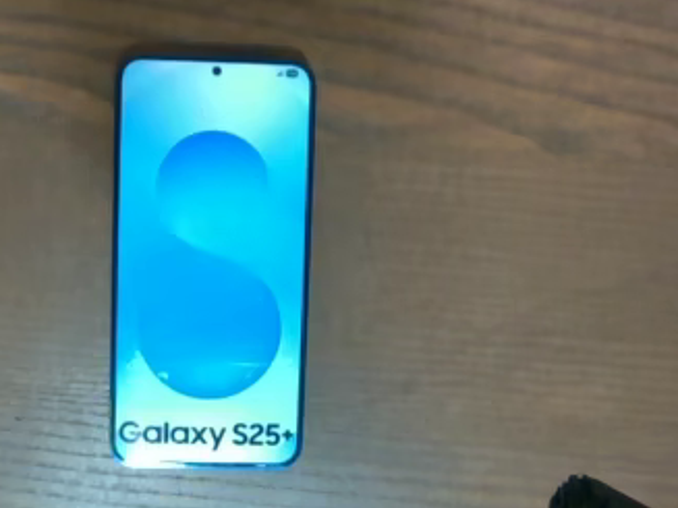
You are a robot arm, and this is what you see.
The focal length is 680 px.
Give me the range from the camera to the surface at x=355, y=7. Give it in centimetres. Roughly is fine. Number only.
27
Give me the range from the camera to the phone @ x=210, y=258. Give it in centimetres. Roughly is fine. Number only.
25
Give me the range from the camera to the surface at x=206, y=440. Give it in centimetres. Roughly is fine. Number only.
25
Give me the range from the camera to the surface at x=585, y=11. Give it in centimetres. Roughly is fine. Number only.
29
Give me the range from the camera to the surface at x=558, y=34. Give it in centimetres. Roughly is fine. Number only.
29
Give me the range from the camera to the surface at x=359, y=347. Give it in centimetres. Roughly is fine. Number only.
28
